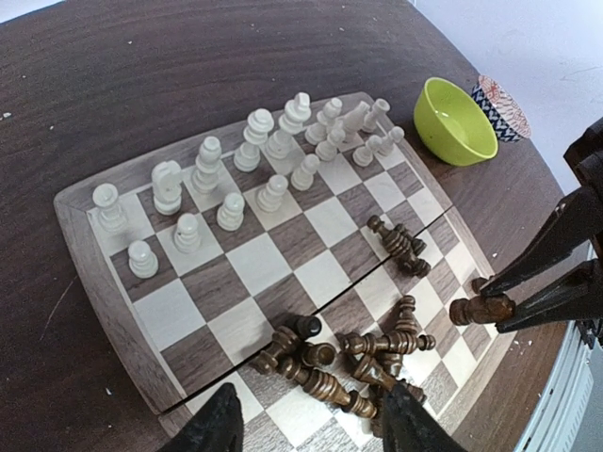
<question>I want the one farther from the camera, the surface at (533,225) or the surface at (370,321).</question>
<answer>The surface at (533,225)</answer>
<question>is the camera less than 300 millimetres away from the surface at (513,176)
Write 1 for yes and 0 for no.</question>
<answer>0</answer>
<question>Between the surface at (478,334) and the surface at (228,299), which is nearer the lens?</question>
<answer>The surface at (228,299)</answer>
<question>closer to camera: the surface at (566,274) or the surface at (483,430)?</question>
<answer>The surface at (566,274)</answer>
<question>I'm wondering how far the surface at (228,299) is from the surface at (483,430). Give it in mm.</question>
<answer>265 millimetres</answer>
